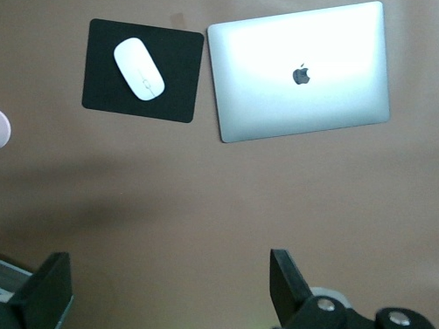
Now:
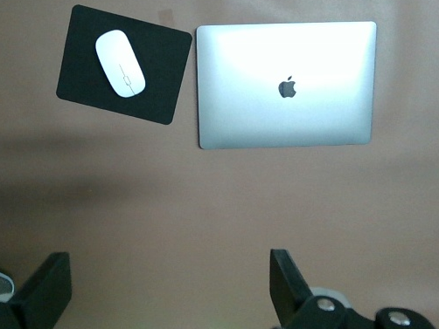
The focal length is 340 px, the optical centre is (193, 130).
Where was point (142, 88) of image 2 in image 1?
[162, 90]
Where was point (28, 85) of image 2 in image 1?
[55, 98]
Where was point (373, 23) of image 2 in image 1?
[379, 3]
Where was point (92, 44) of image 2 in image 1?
[111, 54]
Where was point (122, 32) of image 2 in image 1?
[138, 39]
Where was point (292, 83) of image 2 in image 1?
[305, 69]
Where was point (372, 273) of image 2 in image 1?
[408, 252]
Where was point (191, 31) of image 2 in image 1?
[203, 31]
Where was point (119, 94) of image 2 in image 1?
[140, 98]
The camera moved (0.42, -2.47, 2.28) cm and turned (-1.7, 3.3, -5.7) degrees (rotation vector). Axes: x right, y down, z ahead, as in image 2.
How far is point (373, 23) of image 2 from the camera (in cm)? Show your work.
In image 1: (379, 3)
Lens distortion: small
Corrected for the turn = (379, 3) rotated by (1.7, -3.3, 5.7) degrees = (368, 13)
Disparity in y = 13 - 23 = -10 px
Pixels from centre = 13 - 130 = -117 px
Depth = (focal length * move down - pixels from centre * move ahead) / disparity = (340 * (-2.47) - (-117) * 2.28) / (-10) = (-839.8 - (-266.76)) / (-10) = -573.04 / (-10) = 57.3 cm
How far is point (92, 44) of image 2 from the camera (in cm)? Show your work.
In image 1: (111, 54)
Lens distortion: small
Corrected for the turn = (111, 54) rotated by (1.7, -3.3, 5.7) degrees = (98, 33)
Disparity in y = 33 - 44 = -11 px
Pixels from centre = 33 - 130 = -97 px
Depth = (focal length * move down - pixels from centre * move ahead) / disparity = (340 * (-2.47) - (-97) * 2.28) / (-11) = (-839.8 - (-221.16)) / (-11) = -618.64 / (-11) = 56.2 cm
